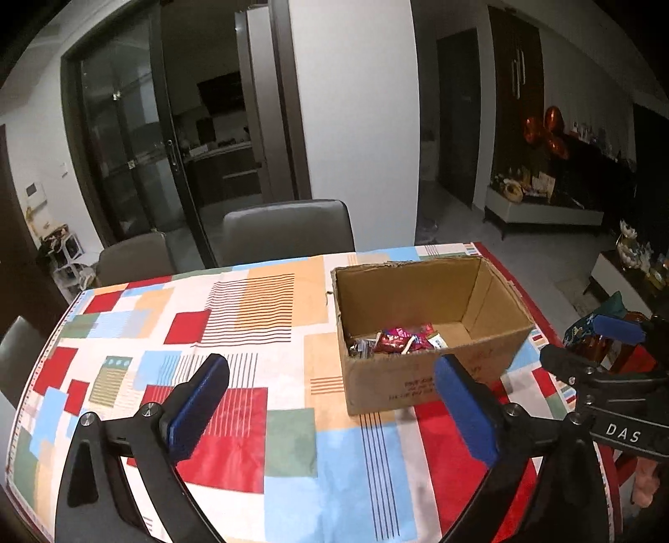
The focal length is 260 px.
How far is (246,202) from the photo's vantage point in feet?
9.779

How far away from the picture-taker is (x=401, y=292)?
368 mm

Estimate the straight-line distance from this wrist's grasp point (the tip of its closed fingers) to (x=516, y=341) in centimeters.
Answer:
24.1

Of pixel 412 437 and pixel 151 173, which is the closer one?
pixel 412 437

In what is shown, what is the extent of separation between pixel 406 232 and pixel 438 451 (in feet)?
4.474

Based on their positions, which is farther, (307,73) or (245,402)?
(307,73)

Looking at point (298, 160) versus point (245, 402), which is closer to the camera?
point (245, 402)

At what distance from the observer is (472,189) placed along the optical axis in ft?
7.812

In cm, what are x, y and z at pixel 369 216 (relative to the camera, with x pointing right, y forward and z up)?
(21.5, 140.6, 38.0)

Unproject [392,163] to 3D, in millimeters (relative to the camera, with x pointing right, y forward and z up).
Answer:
(317, 1211, 633)

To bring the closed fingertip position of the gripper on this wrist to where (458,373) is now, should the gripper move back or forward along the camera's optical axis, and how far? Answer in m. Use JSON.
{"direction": "back", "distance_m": 0.038}

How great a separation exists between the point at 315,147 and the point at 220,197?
2453 millimetres

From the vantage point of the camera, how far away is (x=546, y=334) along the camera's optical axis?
14.54 inches

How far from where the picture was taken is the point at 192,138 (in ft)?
9.370

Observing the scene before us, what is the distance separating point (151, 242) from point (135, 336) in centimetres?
32.6

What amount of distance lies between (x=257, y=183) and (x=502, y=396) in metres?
3.323

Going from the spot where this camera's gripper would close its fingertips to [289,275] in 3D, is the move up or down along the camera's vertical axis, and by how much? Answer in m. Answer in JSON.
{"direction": "up", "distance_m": 0.055}

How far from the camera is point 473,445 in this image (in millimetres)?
69

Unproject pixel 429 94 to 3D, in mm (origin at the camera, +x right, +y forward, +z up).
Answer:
(1277, 2497, 2474)

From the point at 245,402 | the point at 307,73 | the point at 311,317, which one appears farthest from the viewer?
the point at 307,73

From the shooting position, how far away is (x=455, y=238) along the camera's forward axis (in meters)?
2.006

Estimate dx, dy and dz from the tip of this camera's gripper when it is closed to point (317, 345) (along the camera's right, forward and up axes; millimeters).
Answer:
(-23, 300, -70)

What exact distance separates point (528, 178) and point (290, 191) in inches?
89.62

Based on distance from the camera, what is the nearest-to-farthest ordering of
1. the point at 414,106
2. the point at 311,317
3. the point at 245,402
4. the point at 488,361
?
the point at 488,361 → the point at 245,402 → the point at 311,317 → the point at 414,106

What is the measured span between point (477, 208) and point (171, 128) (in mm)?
2780

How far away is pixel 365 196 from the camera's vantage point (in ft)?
4.344

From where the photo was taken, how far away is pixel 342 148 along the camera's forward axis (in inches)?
45.30
